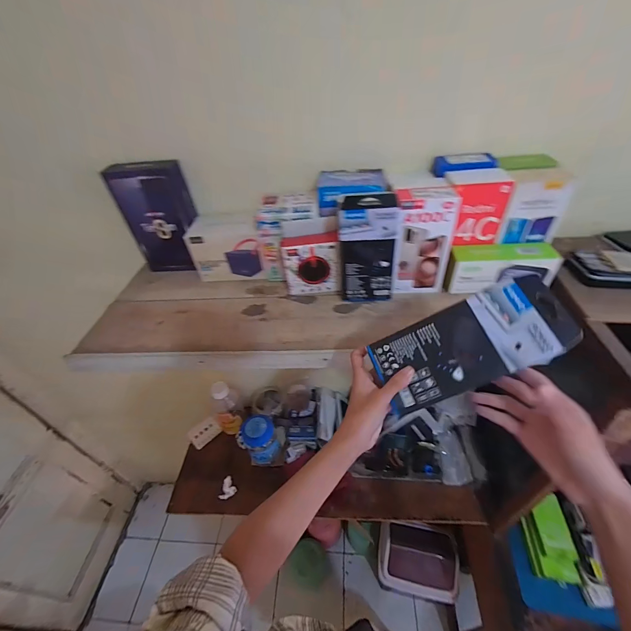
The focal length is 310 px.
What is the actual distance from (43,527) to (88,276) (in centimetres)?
85.7

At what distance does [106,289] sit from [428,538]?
1.48 metres

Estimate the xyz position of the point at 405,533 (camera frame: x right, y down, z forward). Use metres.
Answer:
(0.318, 0.771, 1.105)

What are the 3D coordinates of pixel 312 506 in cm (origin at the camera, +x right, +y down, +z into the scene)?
(-0.4, 21.6, 35.4)

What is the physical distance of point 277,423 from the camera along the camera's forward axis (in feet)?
3.28

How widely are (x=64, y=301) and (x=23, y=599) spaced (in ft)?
3.04

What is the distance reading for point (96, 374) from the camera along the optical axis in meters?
1.17

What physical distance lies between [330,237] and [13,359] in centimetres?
104.7

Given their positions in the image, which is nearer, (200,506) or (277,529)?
(277,529)

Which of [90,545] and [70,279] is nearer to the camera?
[70,279]

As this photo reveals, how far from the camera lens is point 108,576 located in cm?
127.8

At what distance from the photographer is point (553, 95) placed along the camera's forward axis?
0.72 m

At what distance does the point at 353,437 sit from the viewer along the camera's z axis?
359 mm

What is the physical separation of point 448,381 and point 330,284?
315 millimetres

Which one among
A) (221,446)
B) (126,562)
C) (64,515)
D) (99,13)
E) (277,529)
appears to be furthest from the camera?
(126,562)

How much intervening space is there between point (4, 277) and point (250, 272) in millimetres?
751

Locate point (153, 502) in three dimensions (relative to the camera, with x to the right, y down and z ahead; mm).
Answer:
(-783, 905, 1513)

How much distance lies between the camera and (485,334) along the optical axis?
34.1 cm

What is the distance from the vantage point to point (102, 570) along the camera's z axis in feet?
4.17

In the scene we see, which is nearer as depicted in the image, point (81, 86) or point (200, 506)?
point (81, 86)

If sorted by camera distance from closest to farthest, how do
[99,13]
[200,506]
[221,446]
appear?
[99,13]
[200,506]
[221,446]

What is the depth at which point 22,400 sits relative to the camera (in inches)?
38.87

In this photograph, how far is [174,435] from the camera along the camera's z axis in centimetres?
157.5
